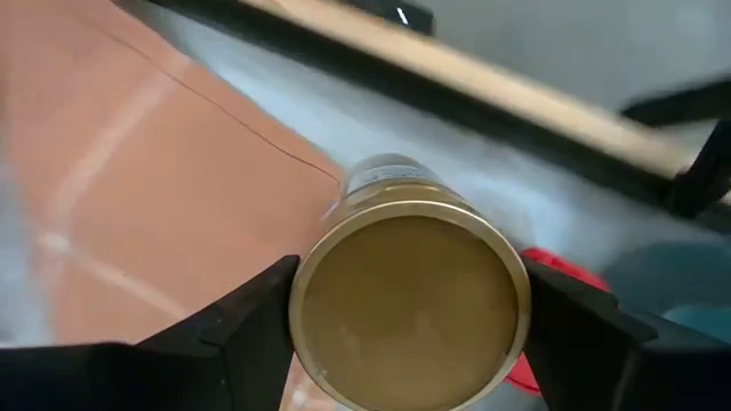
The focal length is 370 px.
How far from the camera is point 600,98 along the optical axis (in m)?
0.27

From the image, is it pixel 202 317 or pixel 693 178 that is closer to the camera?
pixel 202 317

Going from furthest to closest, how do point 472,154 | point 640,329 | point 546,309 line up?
point 472,154
point 546,309
point 640,329

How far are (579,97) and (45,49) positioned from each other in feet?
1.18

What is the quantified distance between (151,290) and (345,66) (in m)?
0.20

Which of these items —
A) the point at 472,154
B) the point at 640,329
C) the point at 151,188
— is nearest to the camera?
the point at 640,329

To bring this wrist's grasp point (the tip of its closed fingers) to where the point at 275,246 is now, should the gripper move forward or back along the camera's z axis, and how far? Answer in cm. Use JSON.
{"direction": "forward", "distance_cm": 12.1}

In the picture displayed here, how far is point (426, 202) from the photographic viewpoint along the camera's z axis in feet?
0.27

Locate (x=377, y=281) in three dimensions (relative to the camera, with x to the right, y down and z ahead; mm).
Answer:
(1, 18, 86)

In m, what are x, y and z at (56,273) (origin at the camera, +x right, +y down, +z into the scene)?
(-0.205, 0.044, 0.238)

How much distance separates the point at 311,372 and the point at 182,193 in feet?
0.60

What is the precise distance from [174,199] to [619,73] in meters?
0.33

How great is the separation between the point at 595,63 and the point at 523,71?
54mm

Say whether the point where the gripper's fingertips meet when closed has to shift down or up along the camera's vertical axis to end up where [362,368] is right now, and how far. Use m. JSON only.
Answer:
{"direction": "down", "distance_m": 0.021}

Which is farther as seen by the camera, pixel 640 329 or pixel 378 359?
pixel 378 359

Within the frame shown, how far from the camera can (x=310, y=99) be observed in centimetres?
27.2

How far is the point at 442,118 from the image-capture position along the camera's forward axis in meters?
0.27

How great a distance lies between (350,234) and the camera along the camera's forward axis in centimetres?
8.5

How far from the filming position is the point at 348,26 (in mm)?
259

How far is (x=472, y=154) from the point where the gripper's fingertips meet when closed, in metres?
0.18

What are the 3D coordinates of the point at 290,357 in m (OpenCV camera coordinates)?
(-0.020, 0.038, 0.092)

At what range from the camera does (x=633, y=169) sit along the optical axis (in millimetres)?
257

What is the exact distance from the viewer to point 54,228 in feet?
0.76

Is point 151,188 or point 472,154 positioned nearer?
point 151,188

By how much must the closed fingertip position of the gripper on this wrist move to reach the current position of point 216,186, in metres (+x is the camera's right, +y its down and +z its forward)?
(-0.109, -0.031, 0.126)

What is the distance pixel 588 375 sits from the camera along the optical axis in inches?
2.72

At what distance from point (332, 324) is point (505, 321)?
41mm
